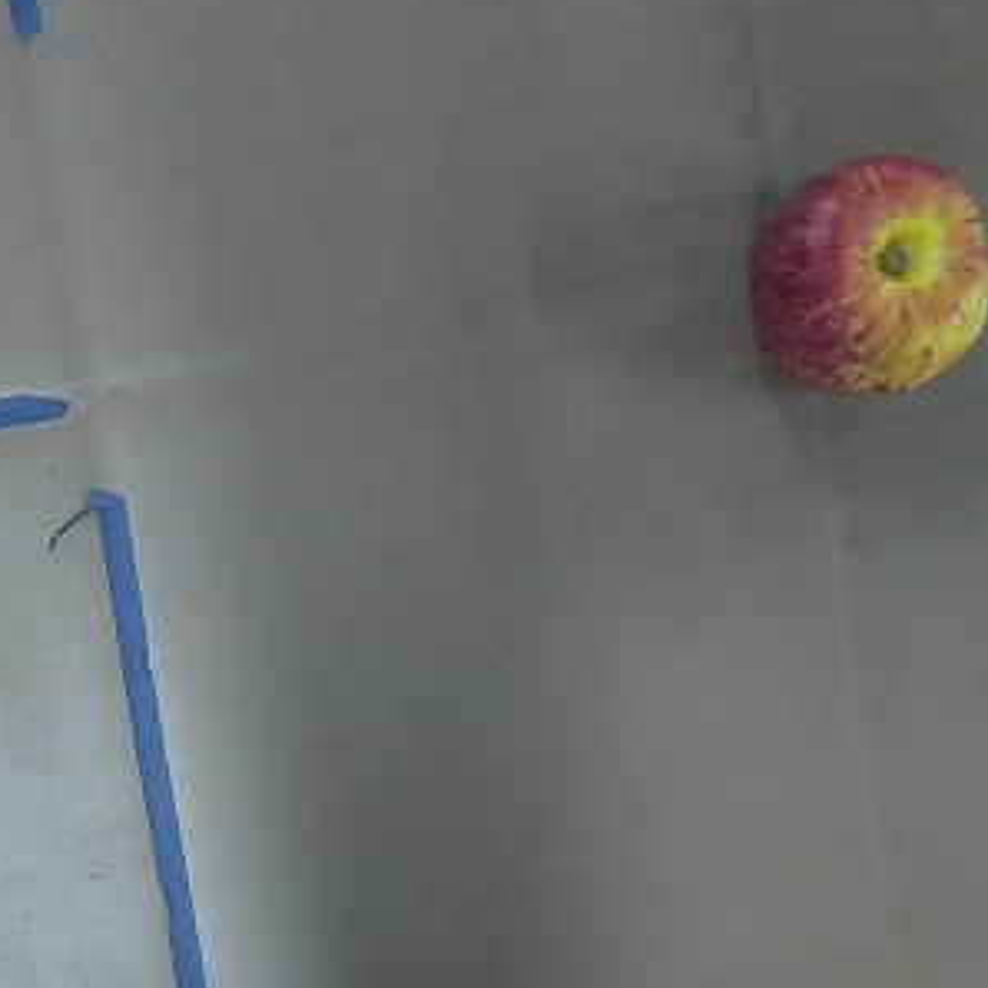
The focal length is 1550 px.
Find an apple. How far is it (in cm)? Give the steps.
Position in the image: (870, 266)
Endpoints: (871, 157), (871, 392)
Size in the image = 392 - 157 = 235 px
True size ~ 6.8 cm
Depth = focal length * true size / size in the image = 1550 * 6.8 / 235 = 44.9 cm
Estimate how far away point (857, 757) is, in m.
0.517
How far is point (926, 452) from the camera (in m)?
0.511
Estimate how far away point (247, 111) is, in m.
0.503
